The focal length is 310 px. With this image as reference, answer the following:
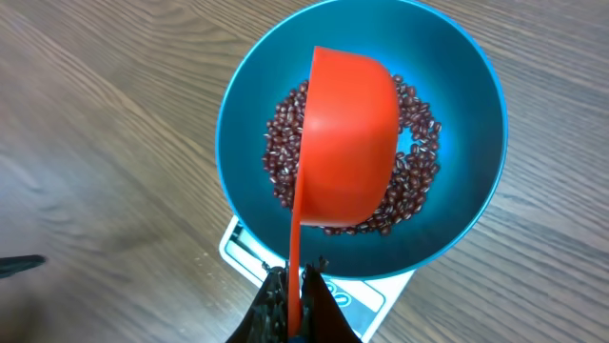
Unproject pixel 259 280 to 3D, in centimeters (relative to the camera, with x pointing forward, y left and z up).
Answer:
(27.3, 3.8, -9.8)

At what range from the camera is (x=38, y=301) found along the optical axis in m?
0.370

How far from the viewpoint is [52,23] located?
1.380ft

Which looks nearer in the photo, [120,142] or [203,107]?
[203,107]

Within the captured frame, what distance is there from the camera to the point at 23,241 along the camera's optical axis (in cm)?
38.9

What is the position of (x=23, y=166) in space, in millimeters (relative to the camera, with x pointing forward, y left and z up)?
(405, 369, 5)

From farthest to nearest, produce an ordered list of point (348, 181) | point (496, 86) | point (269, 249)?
point (269, 249) > point (496, 86) > point (348, 181)

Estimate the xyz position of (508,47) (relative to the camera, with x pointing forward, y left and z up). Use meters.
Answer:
(0.249, -0.168, 0.100)

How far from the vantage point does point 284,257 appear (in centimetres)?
17.8

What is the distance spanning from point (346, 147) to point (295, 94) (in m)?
0.147

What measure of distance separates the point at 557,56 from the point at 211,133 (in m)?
0.309

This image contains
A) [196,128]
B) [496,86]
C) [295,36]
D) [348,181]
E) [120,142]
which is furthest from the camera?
[120,142]

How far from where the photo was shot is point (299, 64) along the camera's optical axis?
226 millimetres

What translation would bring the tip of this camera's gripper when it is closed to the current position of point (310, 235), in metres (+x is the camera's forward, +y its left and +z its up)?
(0.124, -0.006, -0.012)

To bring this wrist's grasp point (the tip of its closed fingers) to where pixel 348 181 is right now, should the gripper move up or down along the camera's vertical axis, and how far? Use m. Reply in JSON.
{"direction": "up", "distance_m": 0.031}

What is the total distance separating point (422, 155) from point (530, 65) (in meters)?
0.124

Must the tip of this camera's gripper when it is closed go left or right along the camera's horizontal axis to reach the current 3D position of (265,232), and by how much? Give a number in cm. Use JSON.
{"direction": "left", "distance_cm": 2.3}

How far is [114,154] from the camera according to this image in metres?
0.360

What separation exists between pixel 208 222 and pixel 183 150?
84 millimetres

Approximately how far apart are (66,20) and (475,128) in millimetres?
513

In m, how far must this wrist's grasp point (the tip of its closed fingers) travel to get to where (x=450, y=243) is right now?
0.094

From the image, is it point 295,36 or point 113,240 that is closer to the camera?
point 295,36

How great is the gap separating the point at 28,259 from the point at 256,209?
0.151m

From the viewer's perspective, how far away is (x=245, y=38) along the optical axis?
32.5 centimetres

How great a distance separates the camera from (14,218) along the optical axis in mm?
398

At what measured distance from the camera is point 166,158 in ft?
1.107

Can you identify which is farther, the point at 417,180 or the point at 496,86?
the point at 417,180
